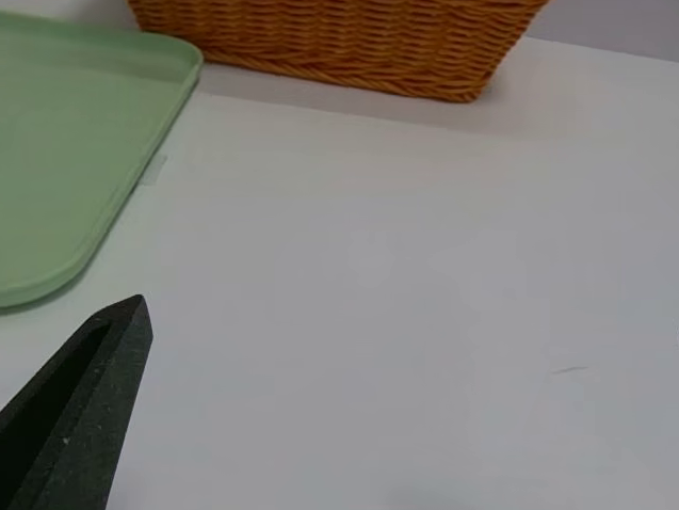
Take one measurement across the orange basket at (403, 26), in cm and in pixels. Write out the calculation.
Actual span ≈ 23.7 cm
Opposite edges: (146, 30), (523, 30)
Span in pixels = 523 - 146 = 377 px
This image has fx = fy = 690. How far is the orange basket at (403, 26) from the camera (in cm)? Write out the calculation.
Depth = focal length × actual span / span in pixels = 690 × 23.7 / 377 = 43.4 cm
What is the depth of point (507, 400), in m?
0.26
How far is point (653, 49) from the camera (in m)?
0.58
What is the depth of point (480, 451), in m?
0.24
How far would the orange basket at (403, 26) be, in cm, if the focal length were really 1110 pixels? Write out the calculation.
Depth = focal length × actual span / span in pixels = 1110 × 23.7 / 377 = 69.8 cm
